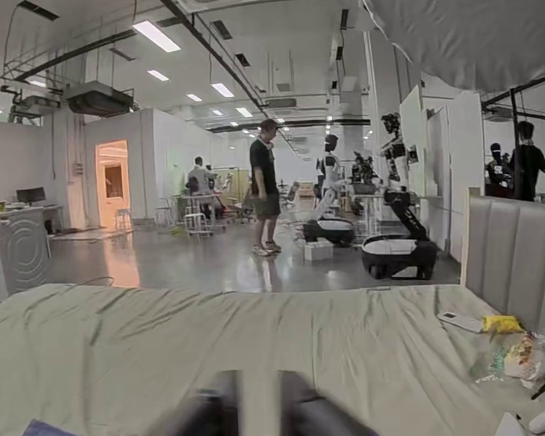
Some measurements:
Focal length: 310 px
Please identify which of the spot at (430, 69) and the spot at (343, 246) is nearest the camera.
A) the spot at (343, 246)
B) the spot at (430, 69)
B
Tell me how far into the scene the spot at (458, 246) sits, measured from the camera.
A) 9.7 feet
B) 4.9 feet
A
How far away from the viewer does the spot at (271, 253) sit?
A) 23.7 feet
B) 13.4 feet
B
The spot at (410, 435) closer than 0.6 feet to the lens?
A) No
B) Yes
A
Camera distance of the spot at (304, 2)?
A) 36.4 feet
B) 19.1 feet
B
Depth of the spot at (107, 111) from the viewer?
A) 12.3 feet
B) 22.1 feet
B
